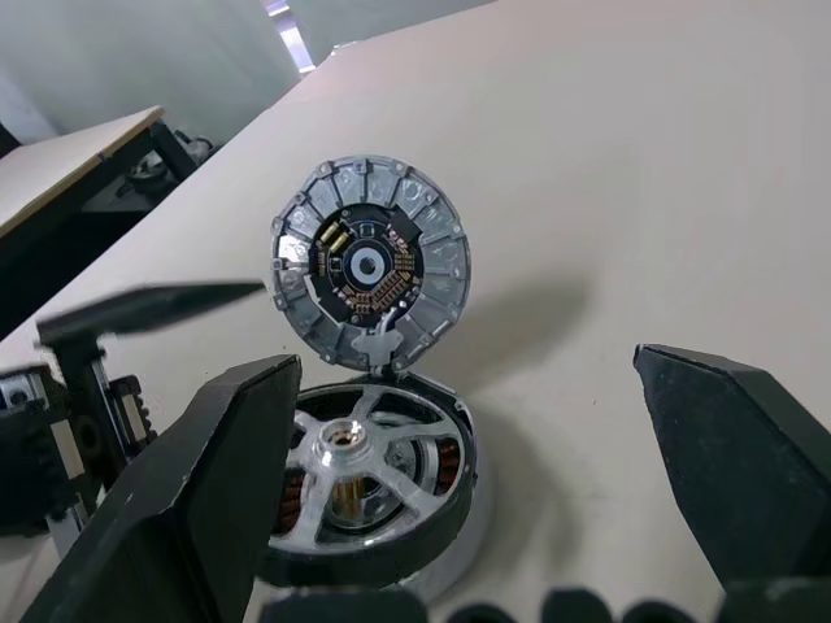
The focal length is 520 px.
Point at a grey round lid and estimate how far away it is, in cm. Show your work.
Pixel: (370, 253)
Endpoints: (299, 191), (442, 334)
Apparent size = sqrt((442 - 299)**2 + (334 - 191)**2) = 202 px
True size ~ 8.5 cm
Distance from the camera = focal length * true size / apparent size = 520 * 8.5 / 202 = 21.9 cm
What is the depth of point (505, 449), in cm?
20.7
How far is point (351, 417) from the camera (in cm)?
19.3
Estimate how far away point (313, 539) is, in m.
0.15
